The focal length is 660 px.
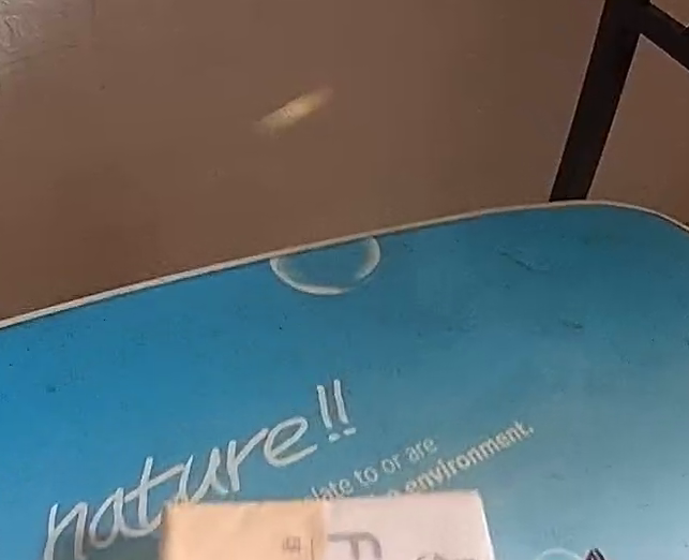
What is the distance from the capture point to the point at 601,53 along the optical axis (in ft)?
1.905

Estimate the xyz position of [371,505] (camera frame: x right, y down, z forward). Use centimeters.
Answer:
(0.5, 4.2, 11.9)

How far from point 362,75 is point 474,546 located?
1.932 feet

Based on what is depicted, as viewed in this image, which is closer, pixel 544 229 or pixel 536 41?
pixel 544 229

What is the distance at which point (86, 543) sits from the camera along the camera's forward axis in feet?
0.431

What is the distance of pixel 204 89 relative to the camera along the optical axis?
597mm

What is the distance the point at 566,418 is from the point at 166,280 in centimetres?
12.0

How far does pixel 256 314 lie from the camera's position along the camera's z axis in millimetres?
184

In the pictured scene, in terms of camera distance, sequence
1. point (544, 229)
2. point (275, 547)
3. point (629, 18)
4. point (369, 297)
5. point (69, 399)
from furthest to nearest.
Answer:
point (629, 18)
point (544, 229)
point (369, 297)
point (69, 399)
point (275, 547)

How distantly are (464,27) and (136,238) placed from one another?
1.345 feet

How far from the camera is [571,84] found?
0.729 meters

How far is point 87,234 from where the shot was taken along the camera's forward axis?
0.659 m

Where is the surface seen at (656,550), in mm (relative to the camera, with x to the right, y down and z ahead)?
(76, 61, 135)

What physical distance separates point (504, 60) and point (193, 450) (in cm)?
63.7

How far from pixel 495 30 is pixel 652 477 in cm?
59.6

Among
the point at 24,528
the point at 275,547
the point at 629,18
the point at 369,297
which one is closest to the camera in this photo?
the point at 275,547

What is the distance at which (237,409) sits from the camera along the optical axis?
16.1cm

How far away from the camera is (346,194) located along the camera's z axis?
0.744 m

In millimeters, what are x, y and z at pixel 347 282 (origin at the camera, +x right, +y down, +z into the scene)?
(1, 1, 195)

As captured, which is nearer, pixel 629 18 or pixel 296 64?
pixel 629 18

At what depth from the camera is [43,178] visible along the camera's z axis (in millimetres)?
594

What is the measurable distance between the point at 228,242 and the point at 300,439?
0.600 m

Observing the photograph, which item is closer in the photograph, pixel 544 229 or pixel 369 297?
pixel 369 297
